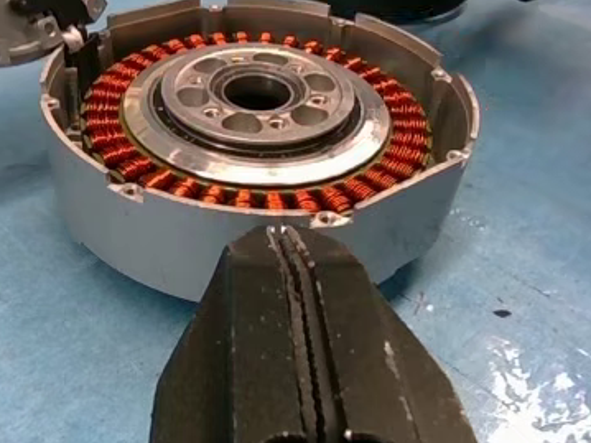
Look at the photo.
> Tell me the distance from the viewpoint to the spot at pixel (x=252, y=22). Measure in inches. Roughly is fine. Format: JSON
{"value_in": 7}
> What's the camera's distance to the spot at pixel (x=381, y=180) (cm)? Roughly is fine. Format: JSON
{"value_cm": 13}
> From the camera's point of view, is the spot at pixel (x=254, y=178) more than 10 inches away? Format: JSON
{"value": false}
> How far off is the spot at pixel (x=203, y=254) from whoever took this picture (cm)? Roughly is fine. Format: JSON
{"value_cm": 12}
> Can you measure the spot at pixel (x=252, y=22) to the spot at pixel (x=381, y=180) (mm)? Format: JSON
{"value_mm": 69}
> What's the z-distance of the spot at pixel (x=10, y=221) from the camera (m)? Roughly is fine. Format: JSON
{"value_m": 0.15}
